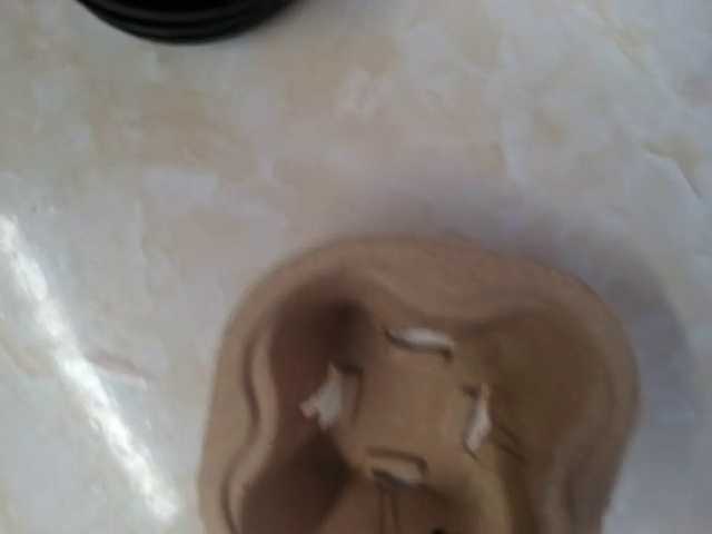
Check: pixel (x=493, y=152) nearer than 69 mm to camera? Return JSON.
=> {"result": false}
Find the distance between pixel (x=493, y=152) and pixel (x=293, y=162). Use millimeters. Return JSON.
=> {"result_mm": 62}
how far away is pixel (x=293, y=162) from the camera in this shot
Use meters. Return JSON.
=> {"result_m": 0.173}
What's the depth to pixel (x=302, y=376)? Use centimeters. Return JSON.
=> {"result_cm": 15.1}
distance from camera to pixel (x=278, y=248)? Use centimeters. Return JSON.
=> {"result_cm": 17.4}
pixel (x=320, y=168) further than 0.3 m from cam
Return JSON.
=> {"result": false}
